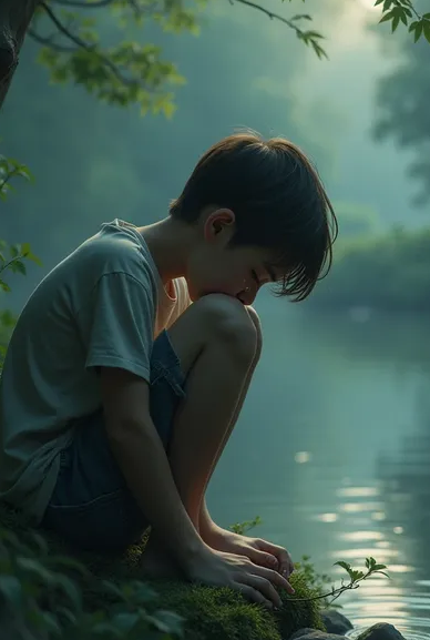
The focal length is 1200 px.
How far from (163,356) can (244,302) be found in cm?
32

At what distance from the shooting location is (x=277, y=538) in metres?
4.59

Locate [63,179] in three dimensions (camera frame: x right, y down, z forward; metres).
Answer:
(-4.18, -3.89, 33.05)

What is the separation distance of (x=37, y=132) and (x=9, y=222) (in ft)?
8.49

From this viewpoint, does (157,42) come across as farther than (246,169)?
Yes

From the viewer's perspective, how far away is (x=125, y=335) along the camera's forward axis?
8.65ft

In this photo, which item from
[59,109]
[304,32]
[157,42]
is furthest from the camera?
[157,42]

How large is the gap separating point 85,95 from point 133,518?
31099mm

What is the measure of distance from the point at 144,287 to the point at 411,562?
1.84 meters

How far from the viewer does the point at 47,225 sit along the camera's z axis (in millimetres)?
33576

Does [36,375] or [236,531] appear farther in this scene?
[236,531]

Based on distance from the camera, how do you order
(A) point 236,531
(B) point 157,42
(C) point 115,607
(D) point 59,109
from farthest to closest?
(B) point 157,42
(D) point 59,109
(A) point 236,531
(C) point 115,607

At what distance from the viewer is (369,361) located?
12852 mm

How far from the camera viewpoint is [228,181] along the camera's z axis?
289 centimetres

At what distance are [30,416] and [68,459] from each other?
0.15 m

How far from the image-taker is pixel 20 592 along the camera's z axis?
165cm

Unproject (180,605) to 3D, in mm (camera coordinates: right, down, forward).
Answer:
(-76, 622, 2611)

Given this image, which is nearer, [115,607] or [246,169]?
[115,607]

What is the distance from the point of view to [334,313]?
2475 centimetres

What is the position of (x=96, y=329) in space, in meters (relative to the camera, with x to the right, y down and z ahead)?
(-0.26, 0.02, 2.62)

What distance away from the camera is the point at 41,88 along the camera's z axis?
32.6m

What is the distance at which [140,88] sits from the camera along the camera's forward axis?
8.19 metres

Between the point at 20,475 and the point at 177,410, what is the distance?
41 cm
